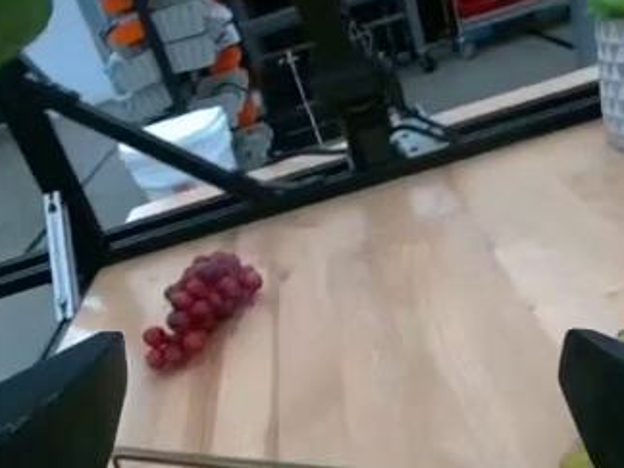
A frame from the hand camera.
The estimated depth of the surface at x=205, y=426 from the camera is 432 mm.
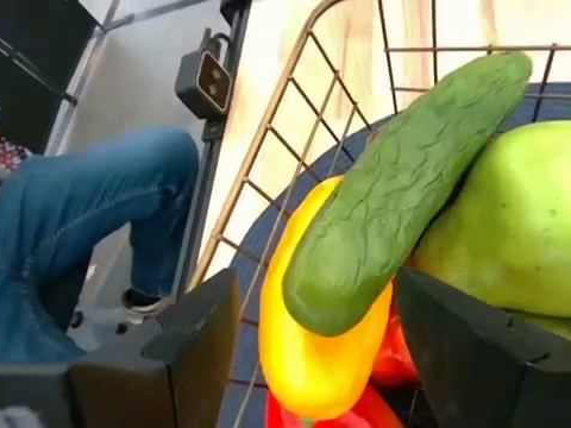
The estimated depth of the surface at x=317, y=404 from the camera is 135 mm.
